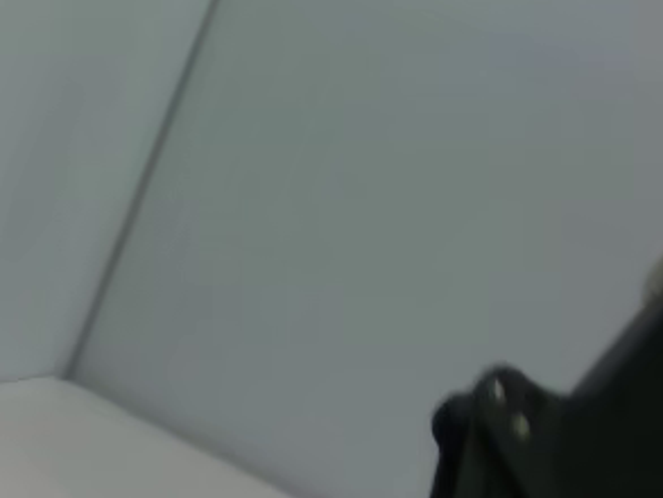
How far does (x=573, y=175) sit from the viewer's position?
2.942ft

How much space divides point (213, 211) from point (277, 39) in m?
0.127

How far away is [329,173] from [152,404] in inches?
7.96

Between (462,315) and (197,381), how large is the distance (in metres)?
0.187

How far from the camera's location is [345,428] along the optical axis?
36.48 inches

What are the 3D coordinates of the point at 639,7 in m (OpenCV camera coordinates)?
(0.192, -0.152, 0.888)

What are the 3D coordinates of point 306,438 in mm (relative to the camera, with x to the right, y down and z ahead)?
(-17, 126, 932)

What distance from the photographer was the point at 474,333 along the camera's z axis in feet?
2.984

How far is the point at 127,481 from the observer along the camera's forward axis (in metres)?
0.805

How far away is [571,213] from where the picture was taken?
2.943ft

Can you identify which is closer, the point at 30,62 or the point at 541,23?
the point at 30,62

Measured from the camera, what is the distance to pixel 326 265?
0.932 metres

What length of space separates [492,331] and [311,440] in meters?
0.140

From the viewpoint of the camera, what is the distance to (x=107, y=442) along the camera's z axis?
0.863 meters

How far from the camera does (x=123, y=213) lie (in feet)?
3.132

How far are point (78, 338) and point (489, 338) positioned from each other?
0.286 metres

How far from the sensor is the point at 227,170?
949 millimetres

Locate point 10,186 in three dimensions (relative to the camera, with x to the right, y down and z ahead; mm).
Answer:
(-187, -36, 789)

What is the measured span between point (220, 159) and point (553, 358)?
257 millimetres

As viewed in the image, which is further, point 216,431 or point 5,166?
point 216,431
